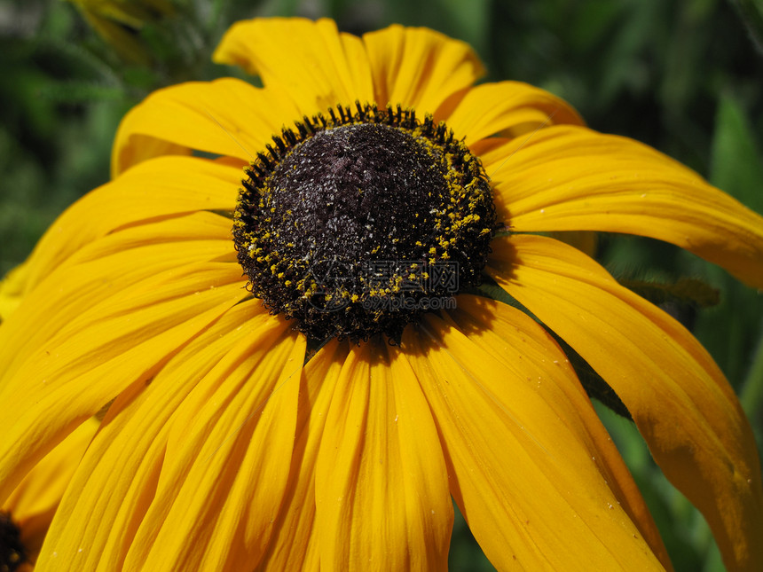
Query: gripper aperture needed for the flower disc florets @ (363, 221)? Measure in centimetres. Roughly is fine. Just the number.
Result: 2
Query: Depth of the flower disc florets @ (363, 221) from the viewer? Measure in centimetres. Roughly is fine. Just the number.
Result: 8
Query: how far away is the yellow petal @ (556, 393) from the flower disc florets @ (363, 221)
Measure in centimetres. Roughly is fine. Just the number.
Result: 2
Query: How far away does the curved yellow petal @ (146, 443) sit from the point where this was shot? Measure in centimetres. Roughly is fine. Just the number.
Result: 7
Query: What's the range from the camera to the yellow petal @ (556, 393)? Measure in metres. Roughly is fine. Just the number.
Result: 0.07
